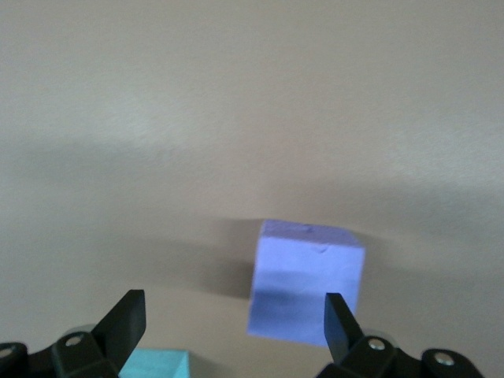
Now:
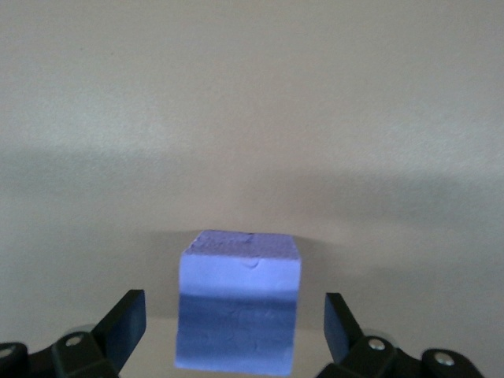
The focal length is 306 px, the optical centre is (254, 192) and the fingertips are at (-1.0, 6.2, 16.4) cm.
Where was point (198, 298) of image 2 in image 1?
[271, 276]
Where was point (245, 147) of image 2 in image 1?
[307, 147]
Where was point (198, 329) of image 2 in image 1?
[269, 304]
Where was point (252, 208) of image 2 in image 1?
[310, 202]
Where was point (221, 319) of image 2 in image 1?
[290, 296]
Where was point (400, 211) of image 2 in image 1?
[447, 213]
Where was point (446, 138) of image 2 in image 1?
[497, 149]
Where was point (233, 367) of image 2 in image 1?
[297, 338]
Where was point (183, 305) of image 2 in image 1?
[258, 282]
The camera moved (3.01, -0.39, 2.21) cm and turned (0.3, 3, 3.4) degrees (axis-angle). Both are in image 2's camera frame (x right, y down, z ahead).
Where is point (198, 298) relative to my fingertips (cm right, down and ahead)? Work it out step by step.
Same point in image 1: (271, 276)
Lens distortion: small
Without the rotation = (271, 276) rotated by (-0.3, -3, -3.4) degrees = (260, 277)
Shift in x = 260 - 198 = 62 px
Pixels from centre = 260 - 254 = 6 px
Depth = (focal length * move right - pixels from centre * move ahead) / shift = (306 * 3.01 - 6 * 2.21) / 62 = (921.06 - 13.26) / 62 = 907.8 / 62 = 14.6 cm
Right of the camera = (x - centre x) * depth / focal length = (198 - 254) * 14.6 / 306 = -2.7 cm
Down from the camera = (y - centre y) * depth / focal length = (298 - 192) * 14.6 / 306 = 5.1 cm
Offset = (right, down, depth) - fingertips = (-2.7, 5.1, 14.6) - (-1.0, 6.2, 16.4) = (-1.7, -1.1, -1.8) cm
Between the fingers? maybe
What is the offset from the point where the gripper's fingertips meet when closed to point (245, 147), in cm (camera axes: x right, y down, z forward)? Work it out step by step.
Same point in image 1: (307, 147)
Lens distortion: small
Without the rotation = (307, 147) rotated by (-0.3, -3, -3.4) degrees = (288, 146)
Shift in x = 288 - 245 = 43 px
Pixels from centre = 288 - 254 = 34 px
Depth = (focal length * move right - pixels from centre * move ahead) / shift = (306 * 3.01 - 34 * 2.21) / 43 = (921.06 - 75.14) / 43 = 845.92 / 43 = 19.7 cm
Right of the camera = (x - centre x) * depth / focal length = (245 - 254) * 19.7 / 306 = -0.6 cm
Down from the camera = (y - centre y) * depth / focal length = (147 - 192) * 19.7 / 306 = -2.9 cm
Offset = (right, down, depth) - fingertips = (-0.6, -2.9, 19.7) - (-1.0, 6.2, 16.4) = (0.4, -9.1, 3.3) cm
Between the fingers? no
